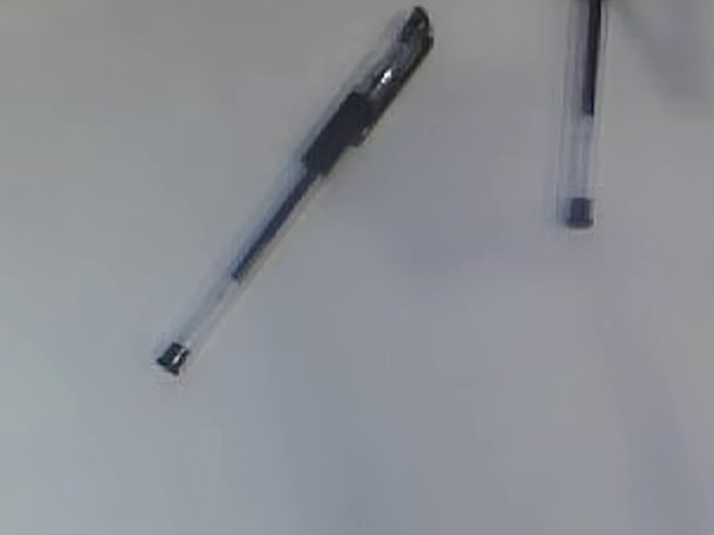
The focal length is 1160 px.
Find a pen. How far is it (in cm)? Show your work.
Position in the image: (352, 123)
Endpoints: (163, 366), (430, 21)
Apparent size = sqrt((430 - 163)^2 + (366 - 21)^2) = 436 px
Real size ≈ 14.8 cm
Depth = focal length * real size / apparent size = 1160 * 14.8 / 436 = 39.4 cm
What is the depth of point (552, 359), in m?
0.386
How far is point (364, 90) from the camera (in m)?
0.389
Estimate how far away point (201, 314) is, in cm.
37.7
